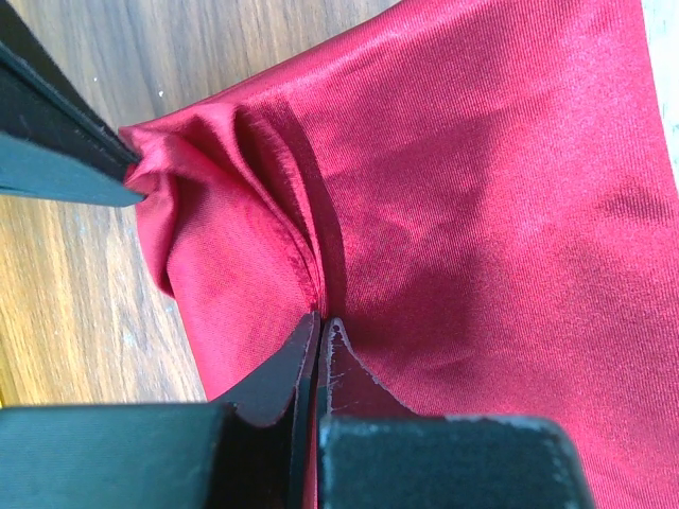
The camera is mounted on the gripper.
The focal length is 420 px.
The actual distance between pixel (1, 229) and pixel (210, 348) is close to 15.8 cm.
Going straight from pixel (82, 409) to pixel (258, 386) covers 5.3 cm.
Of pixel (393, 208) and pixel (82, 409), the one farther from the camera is pixel (393, 208).
